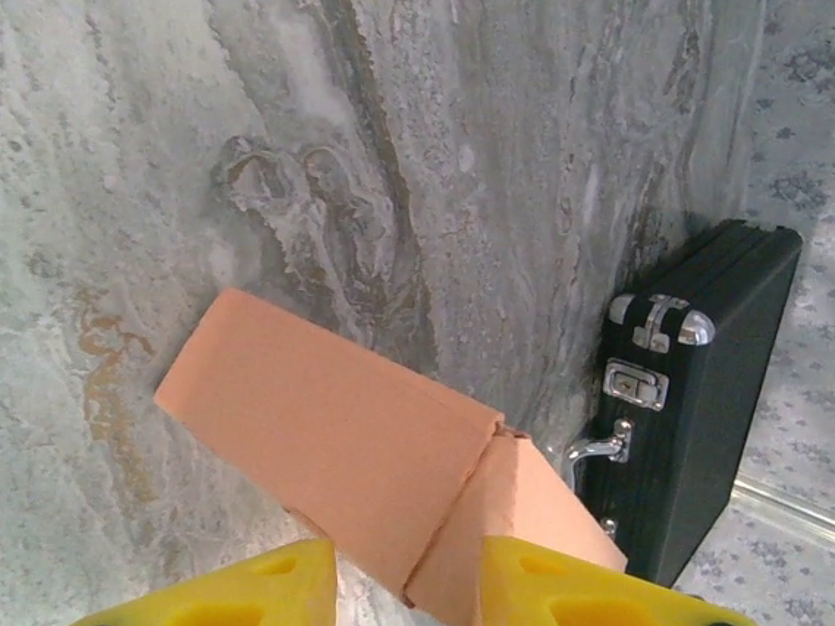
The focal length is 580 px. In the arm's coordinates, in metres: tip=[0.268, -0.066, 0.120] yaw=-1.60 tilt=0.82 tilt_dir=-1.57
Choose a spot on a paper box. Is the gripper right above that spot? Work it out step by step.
Paper box: at (395, 465)
Where the gripper would land: (124, 369)
Gap right in the image ≈ 0.025 m
Gap up in the image ≈ -0.005 m
Image right, in the arm's axes = (cos(yaw), sin(yaw)) = (cos(-1.60), sin(-1.60)) = (-0.029, -1.000)
Image up, in the arm's axes = (-sin(yaw), cos(yaw)) = (1.000, -0.029)
Move = gap right × image right + gap up × image up = 0.025 × (-0.029, -1.000) + (-0.005) × (1.000, -0.029) = (-0.006, -0.025) m
Target = tip + move = (0.268, -0.066) + (-0.006, -0.025) = (0.262, -0.091) m
Length of the move = √((-0.006)² + (-0.025)²) = 0.026 m
Lined up (within 0.02 m)? 0.026 ≥ 0.02, so no
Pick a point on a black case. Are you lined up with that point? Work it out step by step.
Black case: at (686, 348)
Where the gripper would land: (124, 369)
Gap right in the image ≈ 0.292 m
Gap up in the image ≈ -0.068 m, after correcting for the viewing angle (in raw pixels, the point is above the landing spot)
Image right, in the arm's axes = (cos(yaw), sin(yaw)) = (cos(-1.60), sin(-1.60)) = (-0.029, -1.000)
Image up, in the arm's axes = (-sin(yaw), cos(yaw)) = (1.000, -0.029)
Move = gap right × image right + gap up × image up = 0.292 × (-0.029, -1.000) + (-0.068) × (1.000, -0.029) = (-0.076, -0.290) m
Target = tip + move = (0.268, -0.066) + (-0.076, -0.290) = (0.192, -0.356) m
Length of the move = √((-0.076)² + (-0.290)²) = 0.300 m
Lined up (within 0.02 m)? 0.300 ≥ 0.02, so no
